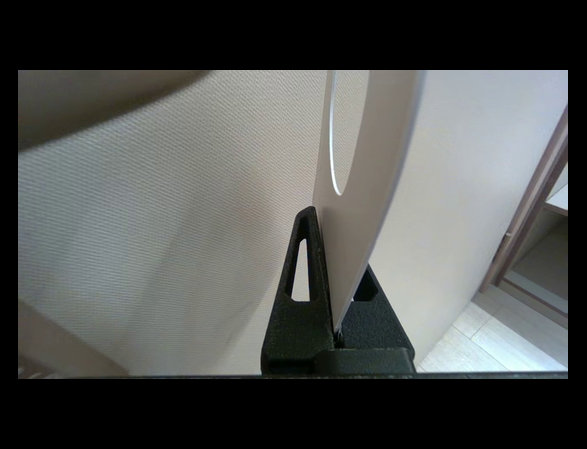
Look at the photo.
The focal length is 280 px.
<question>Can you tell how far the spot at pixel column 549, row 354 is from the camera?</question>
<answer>91.9 centimeters</answer>
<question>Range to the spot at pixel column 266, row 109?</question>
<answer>17.3 centimeters</answer>
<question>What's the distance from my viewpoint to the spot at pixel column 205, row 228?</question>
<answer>19.1 centimeters</answer>
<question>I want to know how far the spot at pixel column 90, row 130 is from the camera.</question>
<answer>12.6 centimeters</answer>
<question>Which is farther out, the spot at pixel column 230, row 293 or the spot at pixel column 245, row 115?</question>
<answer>the spot at pixel column 230, row 293</answer>
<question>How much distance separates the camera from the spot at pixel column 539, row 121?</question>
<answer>50.4 centimeters</answer>
